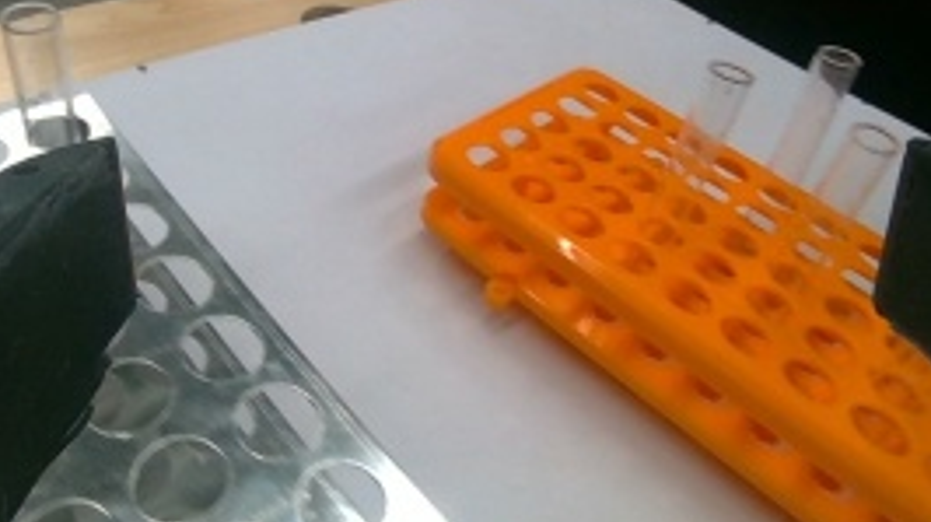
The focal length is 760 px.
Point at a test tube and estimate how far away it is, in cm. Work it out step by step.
Location: (834, 71)
Edge pixels: (779, 173), (842, 51)
Size in the image = √((842 - 779)² + (173 - 51)²) = 137 px
Real size ≈ 5.4 cm
Depth = focal length · real size / size in the image = 760 · 5.4 / 137 = 30.0 cm
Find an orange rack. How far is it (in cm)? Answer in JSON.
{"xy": [698, 282], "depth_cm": 26.7}
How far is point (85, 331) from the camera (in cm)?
8.0
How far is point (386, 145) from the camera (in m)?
0.374
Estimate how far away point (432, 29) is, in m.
0.478
